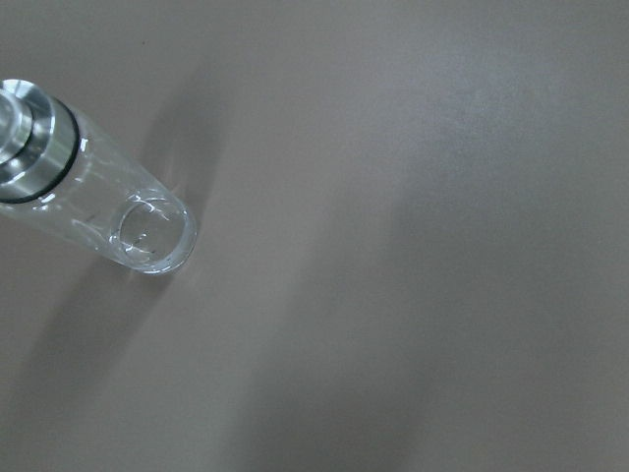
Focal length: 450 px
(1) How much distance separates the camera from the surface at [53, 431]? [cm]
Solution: 32.5cm
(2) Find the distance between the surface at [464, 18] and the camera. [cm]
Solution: 36.9cm
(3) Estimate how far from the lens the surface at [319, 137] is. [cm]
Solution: 35.7cm
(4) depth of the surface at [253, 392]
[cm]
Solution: 31.8cm
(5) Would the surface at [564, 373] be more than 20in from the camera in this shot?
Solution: nope
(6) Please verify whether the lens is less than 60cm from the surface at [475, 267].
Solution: yep
